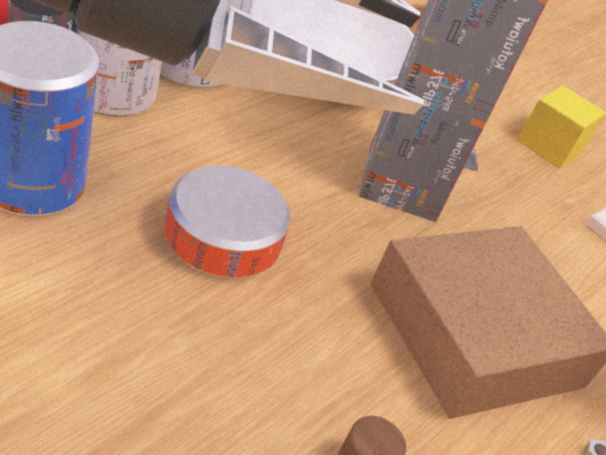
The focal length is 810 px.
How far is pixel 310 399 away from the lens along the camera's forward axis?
491mm

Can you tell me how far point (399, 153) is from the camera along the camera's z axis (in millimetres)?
616

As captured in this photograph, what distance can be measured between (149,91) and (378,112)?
222 millimetres

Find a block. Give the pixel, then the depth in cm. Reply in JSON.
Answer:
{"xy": [561, 126], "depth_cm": 74.3}

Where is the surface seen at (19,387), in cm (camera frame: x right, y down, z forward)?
(-15.8, 8.9, 44.4)

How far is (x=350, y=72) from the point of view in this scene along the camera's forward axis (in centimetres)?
34.9

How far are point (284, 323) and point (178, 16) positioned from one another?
0.265 metres

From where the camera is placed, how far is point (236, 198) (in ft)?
1.820

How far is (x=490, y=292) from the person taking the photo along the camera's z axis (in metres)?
0.536

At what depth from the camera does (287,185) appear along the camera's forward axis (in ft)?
2.090

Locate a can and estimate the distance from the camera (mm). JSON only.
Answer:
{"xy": [33, 117], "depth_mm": 482}

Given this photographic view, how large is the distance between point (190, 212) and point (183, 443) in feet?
0.511

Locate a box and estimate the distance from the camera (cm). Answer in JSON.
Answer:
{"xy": [489, 318], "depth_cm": 51.7}

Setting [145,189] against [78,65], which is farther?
[145,189]

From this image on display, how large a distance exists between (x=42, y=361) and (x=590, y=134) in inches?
21.50

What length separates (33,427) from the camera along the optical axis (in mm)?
429

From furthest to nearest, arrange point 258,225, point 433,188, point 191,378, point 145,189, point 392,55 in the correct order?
1. point 392,55
2. point 433,188
3. point 145,189
4. point 258,225
5. point 191,378

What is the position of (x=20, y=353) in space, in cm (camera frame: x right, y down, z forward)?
(-16.3, 7.2, 46.0)

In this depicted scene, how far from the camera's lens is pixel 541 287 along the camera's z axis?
0.554 metres

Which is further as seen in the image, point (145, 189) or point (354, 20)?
point (354, 20)
